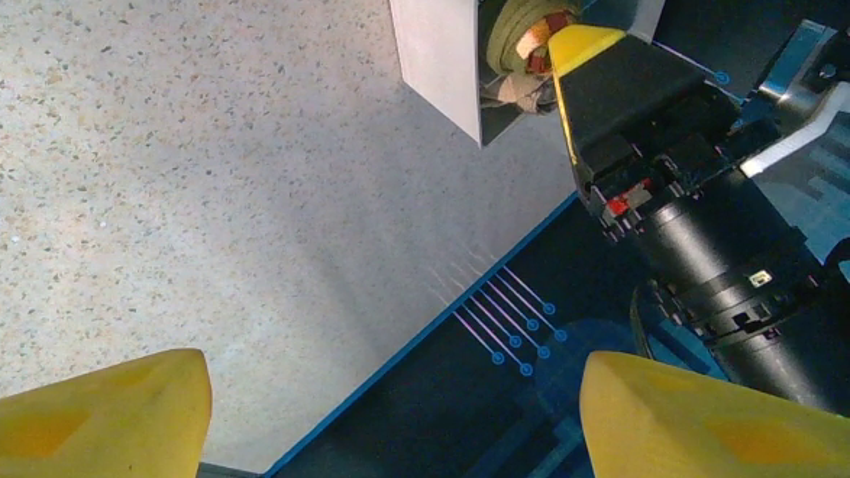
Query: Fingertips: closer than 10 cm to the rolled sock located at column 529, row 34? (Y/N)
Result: N.
